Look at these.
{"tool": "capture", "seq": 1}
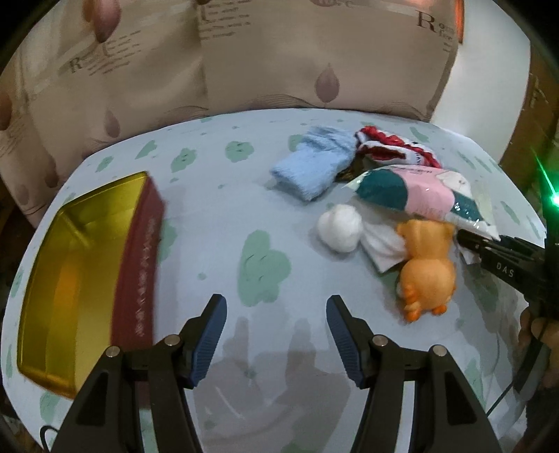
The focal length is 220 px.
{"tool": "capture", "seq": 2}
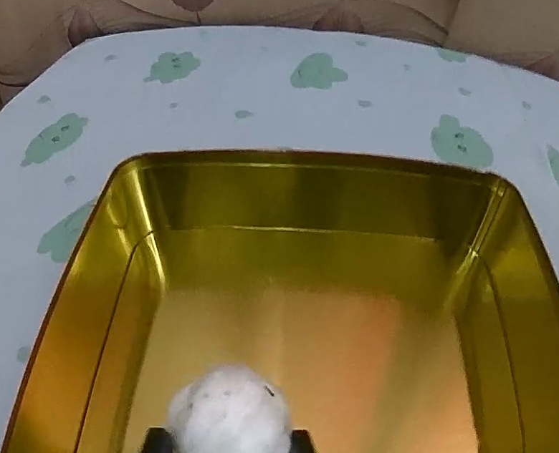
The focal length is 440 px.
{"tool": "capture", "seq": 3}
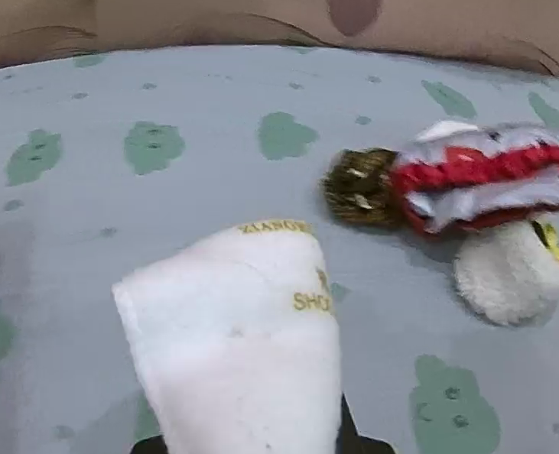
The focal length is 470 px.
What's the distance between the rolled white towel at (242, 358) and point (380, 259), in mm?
Around 179 millimetres, point to point.
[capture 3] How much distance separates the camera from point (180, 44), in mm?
About 451 millimetres.
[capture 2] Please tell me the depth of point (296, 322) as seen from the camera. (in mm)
Approximately 179 millimetres.
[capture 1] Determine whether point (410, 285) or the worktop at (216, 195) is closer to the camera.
Point (410, 285) is closest.
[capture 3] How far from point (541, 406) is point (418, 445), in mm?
Somewhere around 74 millimetres.
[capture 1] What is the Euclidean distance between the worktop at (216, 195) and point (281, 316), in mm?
Around 161 millimetres.
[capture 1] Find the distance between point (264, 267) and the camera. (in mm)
Point (264, 267) sits about 182 millimetres away.
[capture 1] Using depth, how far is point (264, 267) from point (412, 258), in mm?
124 millimetres or so.
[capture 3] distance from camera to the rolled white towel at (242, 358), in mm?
Depth: 94 millimetres.
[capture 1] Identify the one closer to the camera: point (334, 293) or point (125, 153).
The nearer one is point (334, 293).
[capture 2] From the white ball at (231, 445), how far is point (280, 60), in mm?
~338 millimetres
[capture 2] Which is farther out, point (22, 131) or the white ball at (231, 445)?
Point (22, 131) is farther.
